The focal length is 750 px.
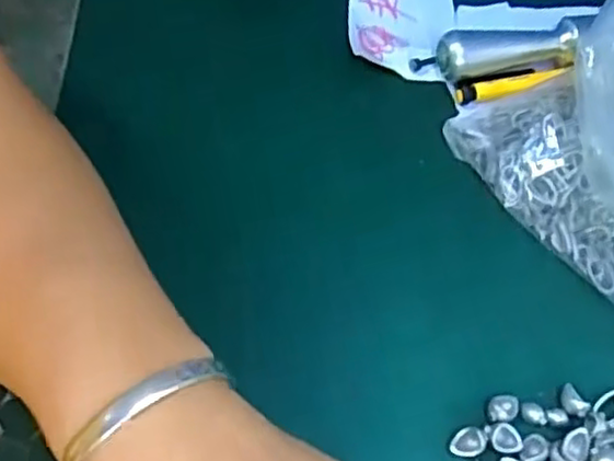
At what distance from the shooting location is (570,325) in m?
0.29

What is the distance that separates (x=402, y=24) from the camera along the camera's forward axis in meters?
0.36

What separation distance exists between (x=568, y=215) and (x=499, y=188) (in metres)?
0.03

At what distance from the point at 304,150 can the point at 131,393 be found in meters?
0.16

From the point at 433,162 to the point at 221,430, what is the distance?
0.567 ft

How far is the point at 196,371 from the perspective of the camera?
0.689ft

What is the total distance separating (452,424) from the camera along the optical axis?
0.27 meters

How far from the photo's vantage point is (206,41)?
1.164 feet

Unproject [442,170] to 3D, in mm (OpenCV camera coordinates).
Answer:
(60, -27, 328)

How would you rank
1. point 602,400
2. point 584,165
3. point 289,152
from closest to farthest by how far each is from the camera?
point 602,400 < point 584,165 < point 289,152

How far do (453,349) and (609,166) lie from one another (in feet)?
0.32

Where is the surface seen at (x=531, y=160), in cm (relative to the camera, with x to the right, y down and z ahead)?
(9.4, -2.9, 31.0)

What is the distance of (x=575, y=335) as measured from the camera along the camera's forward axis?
0.29 metres

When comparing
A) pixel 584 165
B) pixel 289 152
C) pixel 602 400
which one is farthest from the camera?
pixel 289 152

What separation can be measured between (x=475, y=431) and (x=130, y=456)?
13.0cm

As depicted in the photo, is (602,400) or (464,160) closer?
(602,400)

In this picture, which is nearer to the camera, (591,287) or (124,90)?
(591,287)

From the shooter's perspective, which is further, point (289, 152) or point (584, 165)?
point (289, 152)

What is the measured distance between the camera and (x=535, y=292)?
304mm

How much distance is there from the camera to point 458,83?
0.34 m

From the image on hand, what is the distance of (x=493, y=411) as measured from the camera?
27.1 cm

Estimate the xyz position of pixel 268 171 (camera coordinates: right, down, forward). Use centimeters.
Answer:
(-1.7, -2.6, 33.3)

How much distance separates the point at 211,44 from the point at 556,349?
0.21 m
